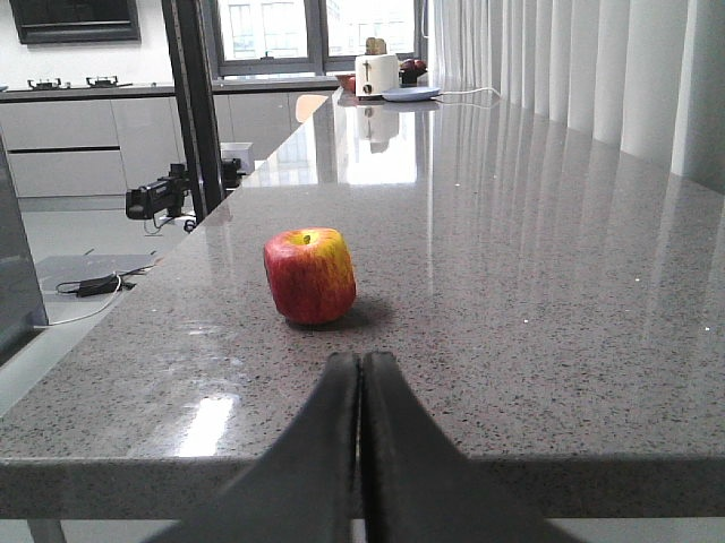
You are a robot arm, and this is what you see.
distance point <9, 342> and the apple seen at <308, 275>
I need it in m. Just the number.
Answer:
2.256
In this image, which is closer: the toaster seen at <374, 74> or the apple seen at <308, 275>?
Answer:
apple
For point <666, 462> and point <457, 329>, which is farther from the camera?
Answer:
point <457, 329>
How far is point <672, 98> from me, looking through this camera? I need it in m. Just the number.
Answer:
0.893
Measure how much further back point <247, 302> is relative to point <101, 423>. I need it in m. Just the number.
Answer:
0.150
